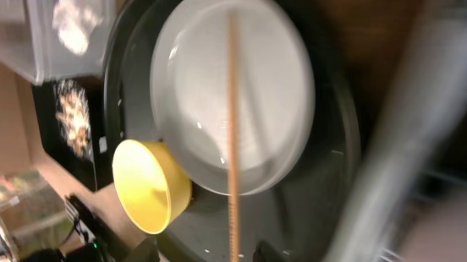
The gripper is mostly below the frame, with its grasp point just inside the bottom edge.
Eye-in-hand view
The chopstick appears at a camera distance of 27 cm.
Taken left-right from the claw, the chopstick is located 3 cm to the right.
